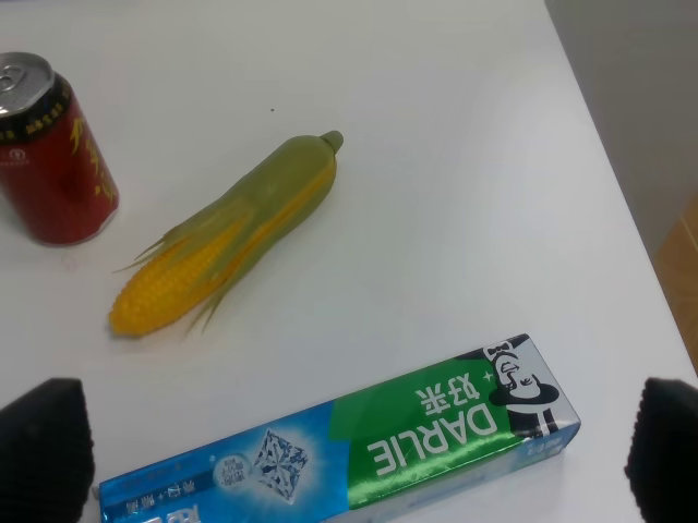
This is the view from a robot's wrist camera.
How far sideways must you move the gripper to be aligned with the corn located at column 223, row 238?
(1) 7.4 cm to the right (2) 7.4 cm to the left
(2)
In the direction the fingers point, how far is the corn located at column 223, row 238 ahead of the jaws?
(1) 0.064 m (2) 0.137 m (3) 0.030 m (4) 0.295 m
(4)
